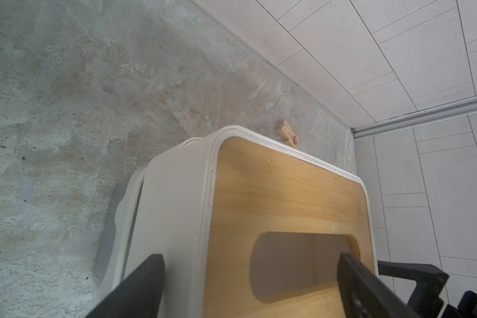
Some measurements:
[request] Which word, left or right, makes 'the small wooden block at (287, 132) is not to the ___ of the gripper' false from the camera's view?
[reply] Right.
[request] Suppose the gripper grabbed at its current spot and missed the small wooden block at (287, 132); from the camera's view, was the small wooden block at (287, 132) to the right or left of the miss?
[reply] Right.
